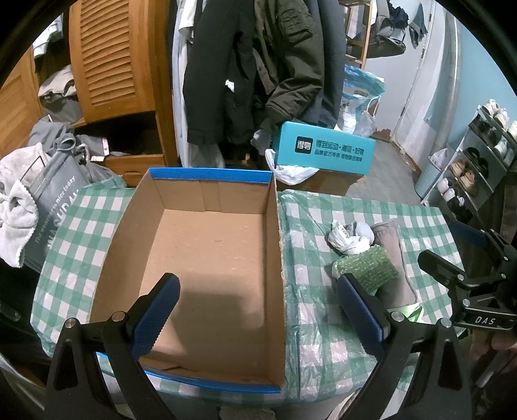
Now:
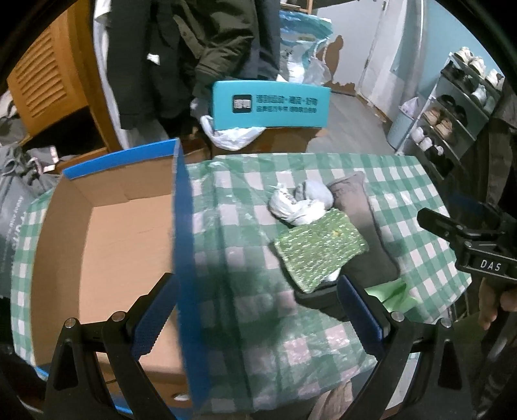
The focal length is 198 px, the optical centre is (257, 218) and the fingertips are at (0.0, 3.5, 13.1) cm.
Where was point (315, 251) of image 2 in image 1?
[363, 274]
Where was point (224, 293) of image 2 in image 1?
[291, 300]
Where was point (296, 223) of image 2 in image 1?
[348, 253]
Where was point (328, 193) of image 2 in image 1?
[371, 233]
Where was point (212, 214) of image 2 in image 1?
[284, 237]
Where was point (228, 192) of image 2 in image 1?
[297, 221]
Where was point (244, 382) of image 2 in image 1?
[297, 372]
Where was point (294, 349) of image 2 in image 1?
[336, 350]
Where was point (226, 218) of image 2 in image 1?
[296, 242]
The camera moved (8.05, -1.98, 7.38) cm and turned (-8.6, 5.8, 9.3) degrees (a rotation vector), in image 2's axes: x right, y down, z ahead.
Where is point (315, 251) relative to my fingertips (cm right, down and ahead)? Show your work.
In image 1: (363, 274)
Lens distortion: too large to triangulate
Estimated depth ~ 23.1 cm
Right of the camera ~ 7.1 cm
Down from the camera ~ 4.0 cm
Offset = (right, down, depth) - fingertips = (7.1, 4.0, 23.1) - (0.0, 3.5, 13.1) = (7.1, 0.5, 10.0) cm
Between the fingers? no
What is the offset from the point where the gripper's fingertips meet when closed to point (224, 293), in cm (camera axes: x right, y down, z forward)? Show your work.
In image 1: (291, 300)
Lens distortion: too large to triangulate
Estimated depth ~ 23.6 cm
Right of the camera ~ -4.2 cm
Down from the camera ~ 9.6 cm
Offset = (right, down, depth) - fingertips = (-4.2, 9.6, 23.6) - (0.0, 3.5, 13.1) = (-4.2, 6.1, 10.5) cm
Between the fingers? no
